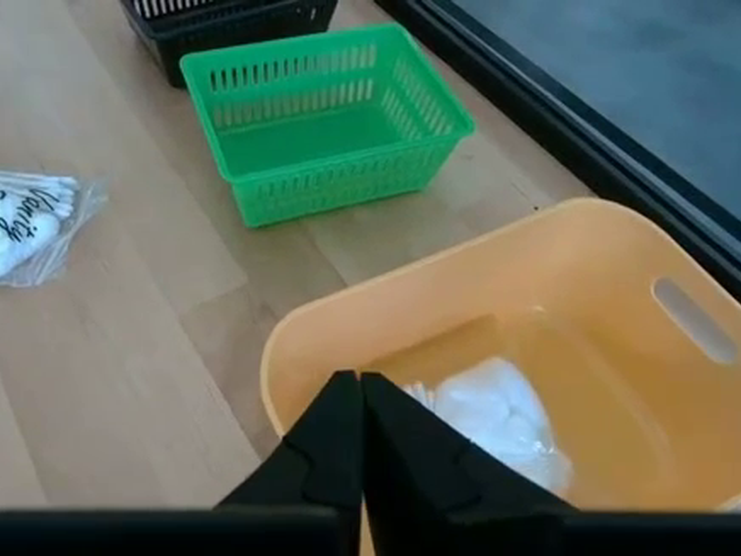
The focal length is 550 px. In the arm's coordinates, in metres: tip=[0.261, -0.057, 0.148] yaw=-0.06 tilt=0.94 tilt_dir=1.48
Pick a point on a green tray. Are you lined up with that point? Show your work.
Green tray: pixel (337, 121)
Where the gripper would land if lowered straight down: (318, 547)
Offset right in the picture ≈ 0.014 m
Offset up in the picture ≈ 0.285 m
Picture right, in the arm's axes = (cos(yaw), sin(yaw)) = (cos(-0.06), sin(-0.06)) = (0.998, -0.060)
Picture up, in the arm's axes = (-sin(yaw), cos(yaw)) = (0.060, 0.998)
Move = offset right × picture right + offset up × picture up = 0.014 × (0.998, -0.060) + 0.285 × (0.060, 0.998) = (0.031, 0.284) m
New position = tip + move = (0.261, -0.057) + (0.031, 0.284) = (0.292, 0.227) m
Distance to move = √(0.031² + 0.284²) = 0.286 m
Lined up (within 0.02 m)? 0.286 ≥ 0.02, so no
